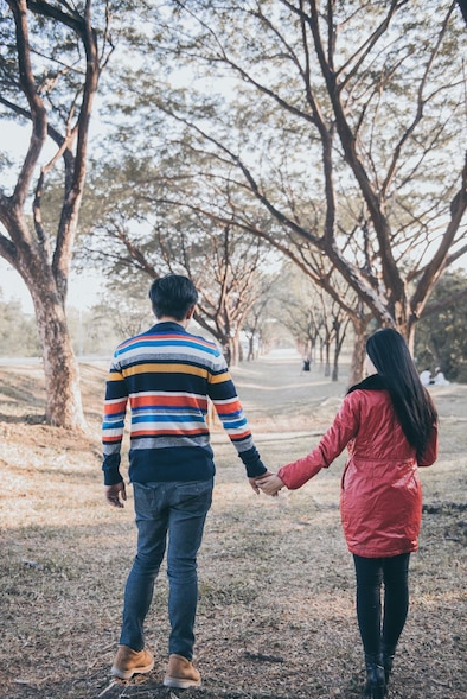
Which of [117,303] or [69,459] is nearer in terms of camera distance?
[69,459]

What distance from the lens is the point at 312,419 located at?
15849mm

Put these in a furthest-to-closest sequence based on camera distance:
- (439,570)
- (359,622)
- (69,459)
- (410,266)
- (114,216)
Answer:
(410,266) > (114,216) > (69,459) > (439,570) > (359,622)

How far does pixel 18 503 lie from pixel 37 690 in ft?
12.5

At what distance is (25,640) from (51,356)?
6.73 metres

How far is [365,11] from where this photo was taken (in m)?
8.92

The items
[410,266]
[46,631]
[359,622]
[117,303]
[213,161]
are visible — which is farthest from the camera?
[117,303]

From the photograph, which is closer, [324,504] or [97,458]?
[324,504]

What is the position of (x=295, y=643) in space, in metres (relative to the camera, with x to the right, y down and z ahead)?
(0.33, 1.58, 3.02)

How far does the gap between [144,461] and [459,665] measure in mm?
1852

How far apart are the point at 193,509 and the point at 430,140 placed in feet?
41.3

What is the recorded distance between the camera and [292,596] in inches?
146

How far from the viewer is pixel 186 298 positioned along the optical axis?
2.67 metres

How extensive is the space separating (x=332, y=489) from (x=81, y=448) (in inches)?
166

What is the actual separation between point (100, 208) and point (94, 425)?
5089 mm

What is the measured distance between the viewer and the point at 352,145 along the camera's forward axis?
349 inches

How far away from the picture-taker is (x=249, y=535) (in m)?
5.17

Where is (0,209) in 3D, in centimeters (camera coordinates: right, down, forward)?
(-355, -213, 855)

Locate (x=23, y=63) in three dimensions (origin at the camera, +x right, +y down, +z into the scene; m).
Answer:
(-3.24, -4.40, 8.65)

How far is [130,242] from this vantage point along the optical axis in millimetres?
17675

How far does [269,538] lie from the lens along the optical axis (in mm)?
5099

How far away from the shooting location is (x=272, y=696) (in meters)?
2.49

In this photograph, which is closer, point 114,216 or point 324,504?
point 324,504
